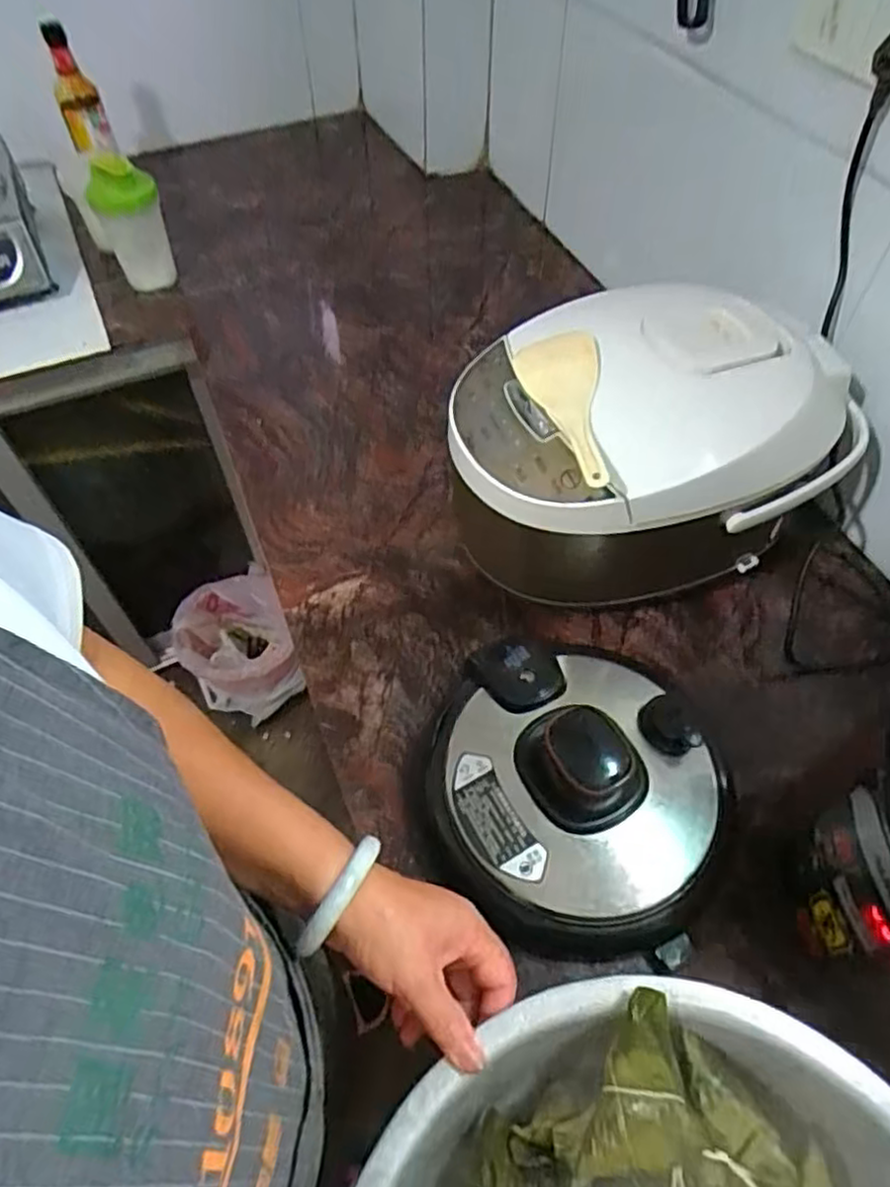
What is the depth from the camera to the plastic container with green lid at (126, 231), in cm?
100.5
